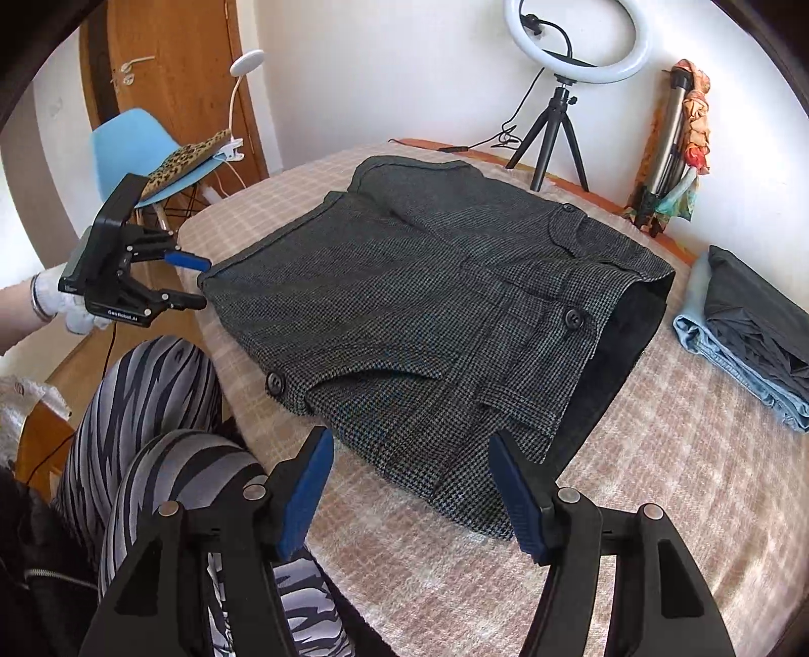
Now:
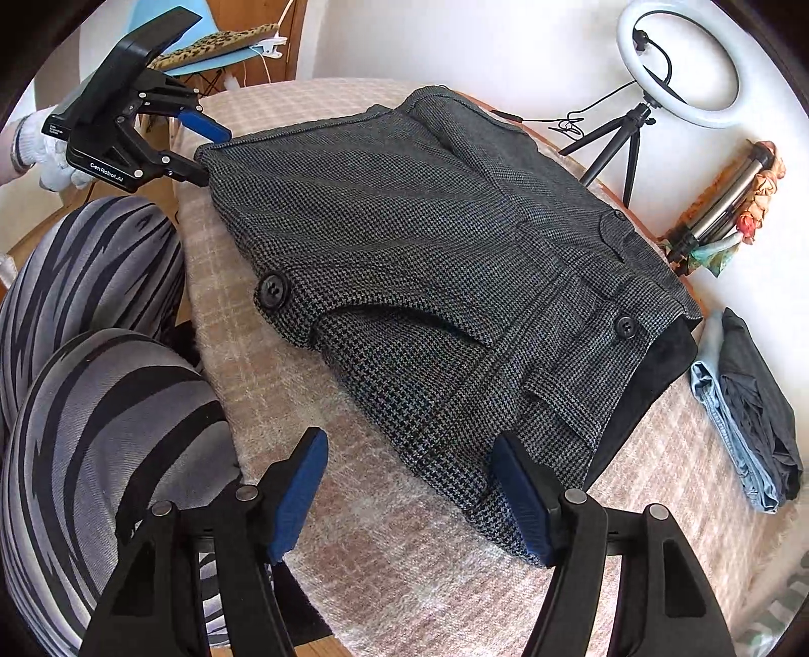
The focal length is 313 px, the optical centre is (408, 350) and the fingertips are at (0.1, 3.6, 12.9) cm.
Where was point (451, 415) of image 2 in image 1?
[402, 435]
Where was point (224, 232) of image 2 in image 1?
[237, 346]
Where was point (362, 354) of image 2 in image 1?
[335, 410]
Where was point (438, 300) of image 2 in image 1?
[394, 356]
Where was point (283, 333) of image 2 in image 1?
[290, 409]
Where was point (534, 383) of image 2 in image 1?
[484, 395]
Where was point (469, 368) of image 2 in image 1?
[422, 399]
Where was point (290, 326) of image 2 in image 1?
[291, 403]
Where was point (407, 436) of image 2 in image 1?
[372, 456]
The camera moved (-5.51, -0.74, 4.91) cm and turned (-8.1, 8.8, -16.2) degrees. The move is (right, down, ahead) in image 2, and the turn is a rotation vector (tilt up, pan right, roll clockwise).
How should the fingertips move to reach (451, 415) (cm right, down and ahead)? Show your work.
In image 1: (402, 435)
Lens distortion: small
Corrected for the turn = (402, 435) rotated by (8.1, -8.8, 16.2) degrees = (337, 379)
Shift in x = 337 - 451 = -114 px
Pixels from centre = 337 - 408 = -71 px
Depth = (focal length * move right - pixels from centre * move ahead) / shift = (313 * (-5.51) - (-71) * 4.91) / (-114) = (-1724.63 - (-348.61)) / (-114) = -1376.02 / (-114) = 12.1 cm
Right of the camera = (x - centre x) * depth / focal length = (451 - 408) * 12.1 / 313 = 1.7 cm
Down from the camera = (y - centre y) * depth / focal length = (415 - 350) * 12.1 / 313 = 2.5 cm
Offset = (right, down, depth) - fingertips = (1.7, 2.5, 12.1) - (0.1, 3.6, 12.9) = (1.6, -1.1, -0.8) cm
Would the fingertips close on that exact spot? maybe
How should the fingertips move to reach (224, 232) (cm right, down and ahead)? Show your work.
In image 1: (237, 346)
Lens distortion: too large to triangulate
Depth ≈ 17.3 cm
Right of the camera ≈ -12.4 cm
Down from the camera ≈ -7.9 cm
Offset = (right, down, depth) - fingertips = (-12.4, -7.9, 17.3) - (0.1, 3.6, 12.9) = (-12.5, -11.5, 4.4) cm
Would the fingertips close on that exact spot? no
